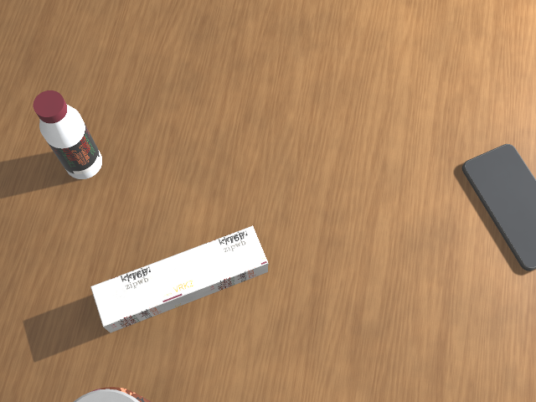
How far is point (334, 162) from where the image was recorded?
2.592 ft

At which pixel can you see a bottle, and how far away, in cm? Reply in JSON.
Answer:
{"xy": [67, 135], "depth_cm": 68.7}

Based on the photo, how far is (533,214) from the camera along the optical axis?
0.759 metres

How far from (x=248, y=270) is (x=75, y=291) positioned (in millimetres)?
192

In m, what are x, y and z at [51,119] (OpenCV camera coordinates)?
(-0.211, -0.080, 0.659)

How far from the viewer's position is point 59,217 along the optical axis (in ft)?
2.505

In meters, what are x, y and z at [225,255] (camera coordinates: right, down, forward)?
(-0.044, 0.058, 0.710)

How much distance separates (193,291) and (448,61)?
0.428m

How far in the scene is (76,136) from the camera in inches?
27.45

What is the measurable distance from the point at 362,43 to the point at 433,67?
9.4 cm

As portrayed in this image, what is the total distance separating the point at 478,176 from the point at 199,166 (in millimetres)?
322

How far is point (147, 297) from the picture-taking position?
693 mm

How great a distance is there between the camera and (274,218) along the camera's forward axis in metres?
0.765

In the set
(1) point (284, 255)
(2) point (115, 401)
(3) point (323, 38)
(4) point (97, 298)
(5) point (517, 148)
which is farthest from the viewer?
(3) point (323, 38)

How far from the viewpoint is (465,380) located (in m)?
0.701

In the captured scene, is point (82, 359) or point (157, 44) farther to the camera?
point (157, 44)

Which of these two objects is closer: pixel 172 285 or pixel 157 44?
pixel 172 285

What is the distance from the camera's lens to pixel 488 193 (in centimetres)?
76.8
